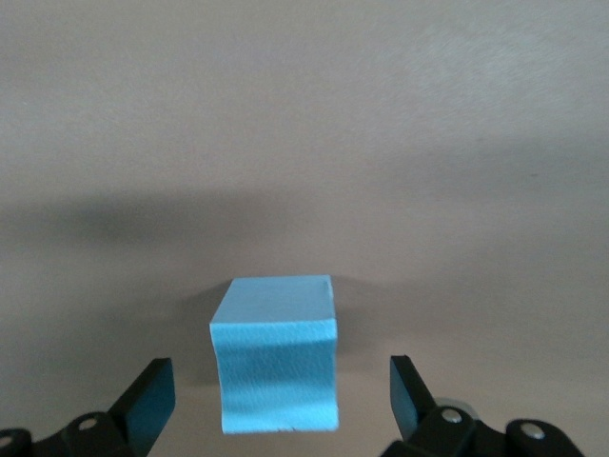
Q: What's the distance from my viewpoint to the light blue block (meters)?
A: The light blue block is at a depth of 0.15 m.
